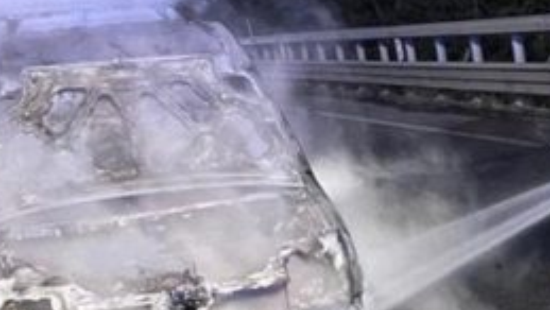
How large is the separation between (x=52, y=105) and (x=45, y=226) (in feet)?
3.71

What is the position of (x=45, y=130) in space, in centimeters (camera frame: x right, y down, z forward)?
(-108, -11, 586)

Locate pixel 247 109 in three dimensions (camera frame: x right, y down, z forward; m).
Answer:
(-0.14, -0.23, 6.08)

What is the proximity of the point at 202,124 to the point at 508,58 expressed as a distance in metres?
21.4

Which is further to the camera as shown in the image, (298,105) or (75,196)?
(298,105)

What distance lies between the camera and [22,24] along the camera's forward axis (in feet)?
24.0

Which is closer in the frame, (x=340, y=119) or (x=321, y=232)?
(x=321, y=232)

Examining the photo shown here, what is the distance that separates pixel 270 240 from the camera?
4.97 metres

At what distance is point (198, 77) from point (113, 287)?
1757 mm

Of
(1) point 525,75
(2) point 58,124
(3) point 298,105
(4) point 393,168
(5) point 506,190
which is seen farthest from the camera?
(3) point 298,105

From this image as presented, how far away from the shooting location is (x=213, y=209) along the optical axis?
16.8 feet

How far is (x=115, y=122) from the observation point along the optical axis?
5952mm

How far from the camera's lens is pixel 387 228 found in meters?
8.44

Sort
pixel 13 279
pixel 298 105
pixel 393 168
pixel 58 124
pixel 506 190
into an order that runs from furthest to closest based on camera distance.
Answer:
pixel 298 105 > pixel 393 168 > pixel 506 190 > pixel 58 124 > pixel 13 279

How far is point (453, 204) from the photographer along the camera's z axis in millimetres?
9206

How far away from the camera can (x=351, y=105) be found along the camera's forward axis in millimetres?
20321

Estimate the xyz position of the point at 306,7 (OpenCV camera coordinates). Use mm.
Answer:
(1082, -4969, 40663)

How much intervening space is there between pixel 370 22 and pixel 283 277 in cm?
3177

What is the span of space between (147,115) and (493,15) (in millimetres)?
23601

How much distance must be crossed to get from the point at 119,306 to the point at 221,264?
45 centimetres

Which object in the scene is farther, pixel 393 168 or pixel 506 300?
pixel 393 168

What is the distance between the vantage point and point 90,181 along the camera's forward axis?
5.48 meters

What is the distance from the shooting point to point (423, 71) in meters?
19.5
